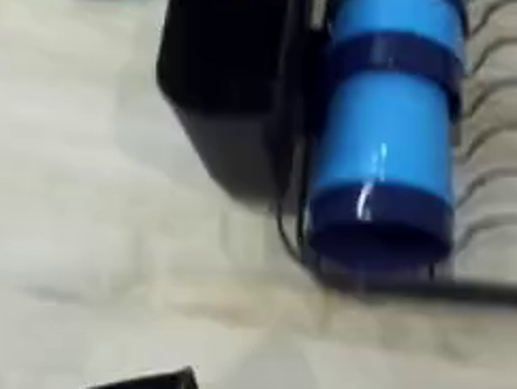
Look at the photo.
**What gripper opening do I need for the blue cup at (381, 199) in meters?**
The physical width of the blue cup at (381, 199) comes out to 0.066 meters.

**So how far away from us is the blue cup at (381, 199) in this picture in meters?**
The distance between the camera and the blue cup at (381, 199) comes out to 0.363 meters.

